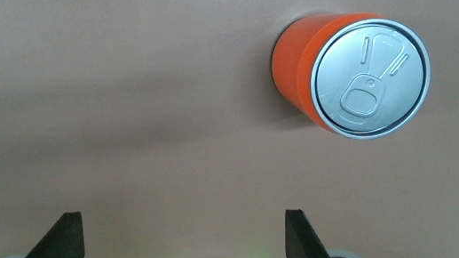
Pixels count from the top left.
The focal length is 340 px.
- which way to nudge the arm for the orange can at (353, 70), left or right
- Right.
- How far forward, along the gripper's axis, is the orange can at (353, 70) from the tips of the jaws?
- 30.1cm.
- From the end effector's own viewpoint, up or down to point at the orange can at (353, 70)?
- Up.
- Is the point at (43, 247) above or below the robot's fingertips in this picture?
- Below.
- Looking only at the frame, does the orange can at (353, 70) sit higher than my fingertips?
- Yes.
